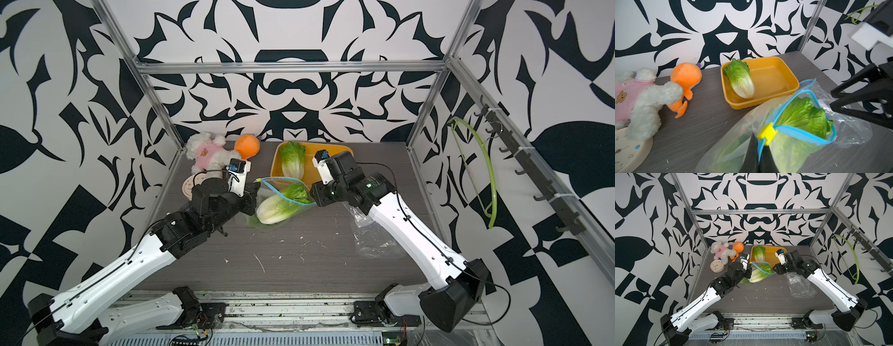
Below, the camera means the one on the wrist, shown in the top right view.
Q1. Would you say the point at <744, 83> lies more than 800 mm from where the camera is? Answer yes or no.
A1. No

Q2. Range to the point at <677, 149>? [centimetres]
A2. 31.1 cm

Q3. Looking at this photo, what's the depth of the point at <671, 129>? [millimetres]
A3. 342 mm

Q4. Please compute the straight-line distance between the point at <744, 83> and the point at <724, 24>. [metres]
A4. 0.294 m

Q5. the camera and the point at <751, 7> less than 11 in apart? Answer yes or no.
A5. No

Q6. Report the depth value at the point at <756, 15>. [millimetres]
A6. 507 mm

